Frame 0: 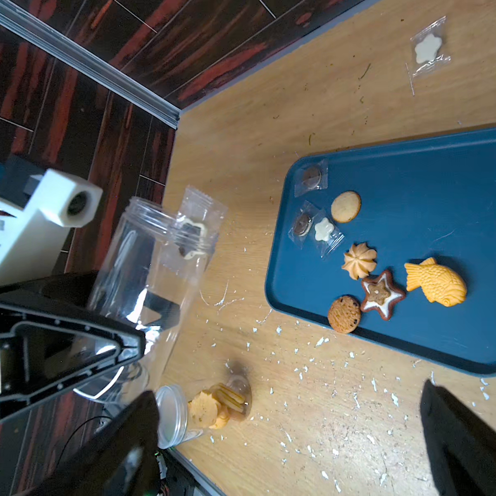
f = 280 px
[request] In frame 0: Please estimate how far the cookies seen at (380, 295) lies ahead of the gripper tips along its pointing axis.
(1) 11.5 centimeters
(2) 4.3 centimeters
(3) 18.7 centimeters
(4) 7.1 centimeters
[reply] (3)
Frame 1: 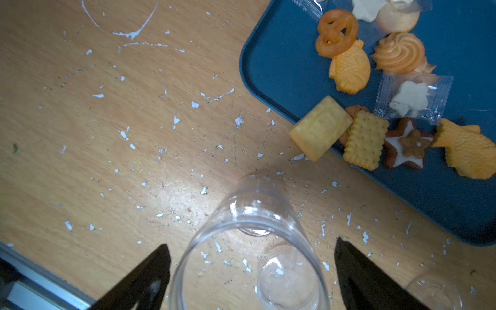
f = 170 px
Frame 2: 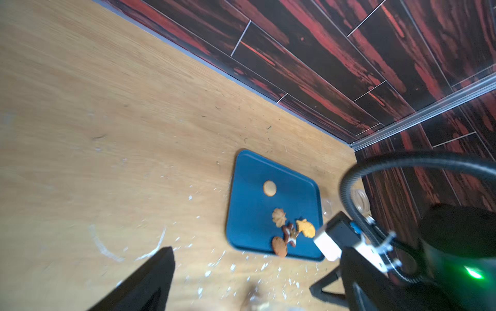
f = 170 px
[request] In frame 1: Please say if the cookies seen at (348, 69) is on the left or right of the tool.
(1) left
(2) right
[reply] (2)
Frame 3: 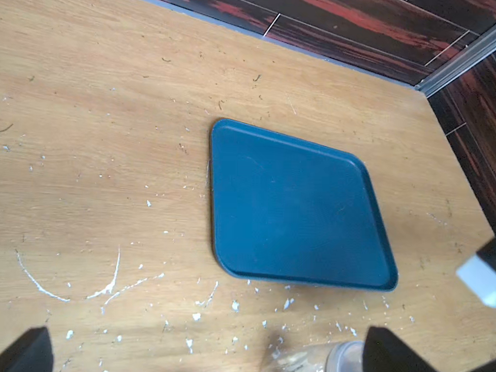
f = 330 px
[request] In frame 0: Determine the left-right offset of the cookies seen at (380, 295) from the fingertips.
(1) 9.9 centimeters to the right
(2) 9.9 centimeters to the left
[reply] (1)
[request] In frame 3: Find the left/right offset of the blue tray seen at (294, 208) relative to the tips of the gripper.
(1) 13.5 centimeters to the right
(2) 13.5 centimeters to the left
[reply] (1)
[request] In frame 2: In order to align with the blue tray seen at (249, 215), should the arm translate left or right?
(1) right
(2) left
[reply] (2)
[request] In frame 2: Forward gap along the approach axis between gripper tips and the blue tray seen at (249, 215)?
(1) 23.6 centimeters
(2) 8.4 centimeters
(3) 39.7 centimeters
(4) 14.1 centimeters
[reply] (1)
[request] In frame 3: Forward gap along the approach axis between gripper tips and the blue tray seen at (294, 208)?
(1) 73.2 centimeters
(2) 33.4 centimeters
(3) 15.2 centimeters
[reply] (2)
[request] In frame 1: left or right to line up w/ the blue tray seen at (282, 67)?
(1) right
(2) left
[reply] (1)
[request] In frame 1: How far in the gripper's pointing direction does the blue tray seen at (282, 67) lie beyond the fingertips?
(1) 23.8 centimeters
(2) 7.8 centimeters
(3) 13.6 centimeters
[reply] (3)
